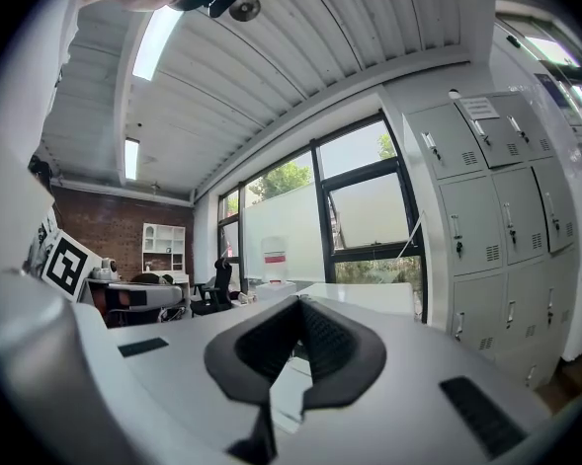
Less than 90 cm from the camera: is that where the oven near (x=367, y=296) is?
Yes
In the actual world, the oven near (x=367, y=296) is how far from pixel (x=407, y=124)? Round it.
About 0.94 m, straight-line.
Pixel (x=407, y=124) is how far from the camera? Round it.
Depth: 0.59 m.
